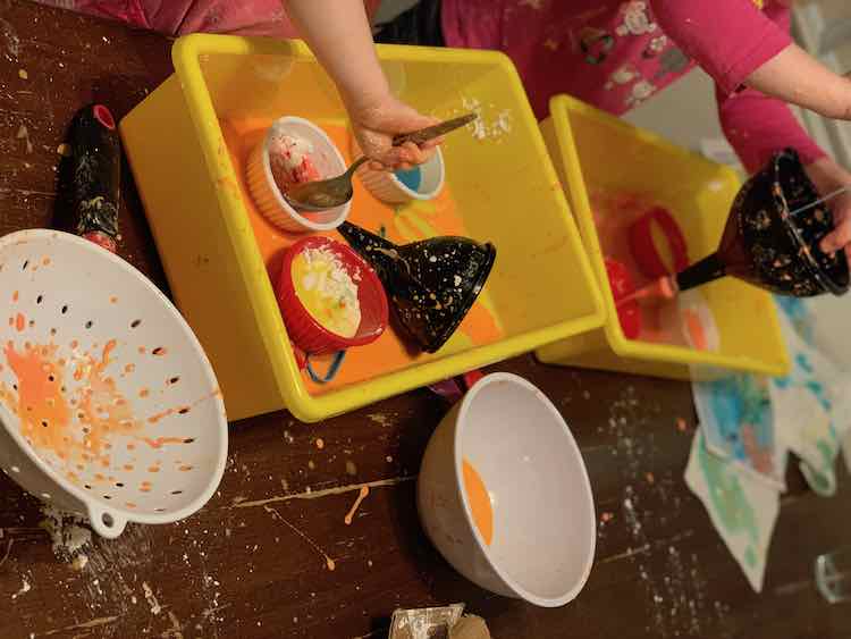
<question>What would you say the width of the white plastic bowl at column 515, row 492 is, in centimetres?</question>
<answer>19.1 centimetres.</answer>
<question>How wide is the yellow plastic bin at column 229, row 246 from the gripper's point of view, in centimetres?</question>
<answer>28.2 centimetres.</answer>
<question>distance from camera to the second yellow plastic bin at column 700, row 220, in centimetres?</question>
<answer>146.1 centimetres.</answer>
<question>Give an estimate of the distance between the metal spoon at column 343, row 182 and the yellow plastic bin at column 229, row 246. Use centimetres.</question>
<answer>11.2 centimetres.</answer>
